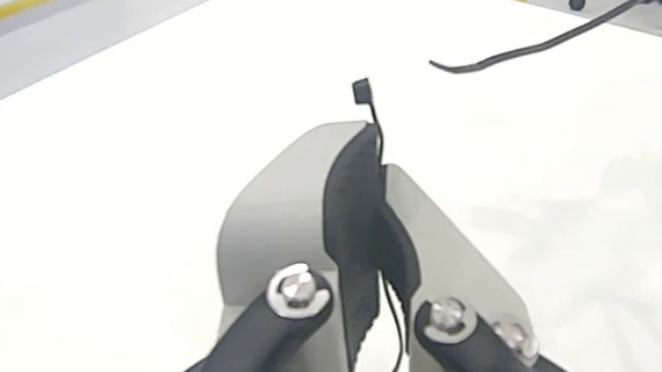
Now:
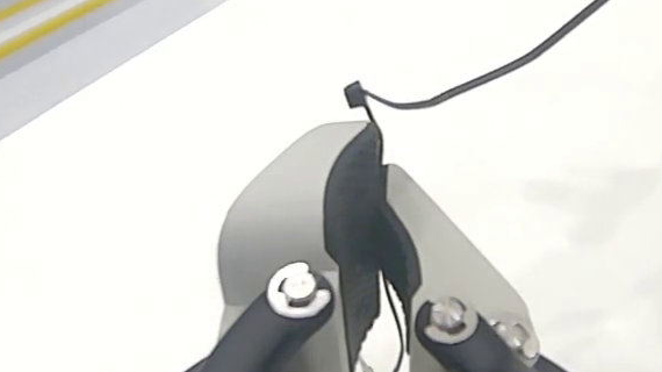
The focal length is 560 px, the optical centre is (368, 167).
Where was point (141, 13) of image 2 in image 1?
[61, 25]
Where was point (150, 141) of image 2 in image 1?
[100, 151]
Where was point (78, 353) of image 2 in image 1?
[25, 365]
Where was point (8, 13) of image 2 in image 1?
out of view
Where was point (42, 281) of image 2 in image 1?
out of view
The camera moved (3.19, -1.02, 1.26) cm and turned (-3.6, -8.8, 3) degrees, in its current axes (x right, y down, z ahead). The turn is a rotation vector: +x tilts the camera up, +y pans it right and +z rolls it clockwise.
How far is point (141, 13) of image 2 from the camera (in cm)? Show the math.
Same point in image 1: (61, 25)
Lens distortion: too large to triangulate
Depth ≈ 206.7 cm
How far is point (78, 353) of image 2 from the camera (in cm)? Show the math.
Same point in image 1: (25, 365)
Lens distortion: too large to triangulate
Depth ≈ 30.1 cm
